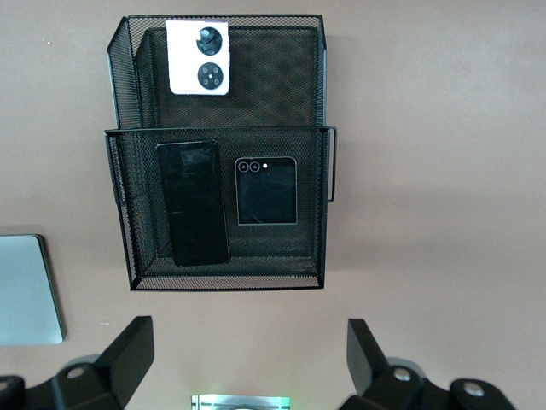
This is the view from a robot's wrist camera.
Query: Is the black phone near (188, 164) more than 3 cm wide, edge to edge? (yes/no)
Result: yes
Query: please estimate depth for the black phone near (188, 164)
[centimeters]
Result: 37.8 cm
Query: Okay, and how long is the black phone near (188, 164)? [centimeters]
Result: 15.4 cm
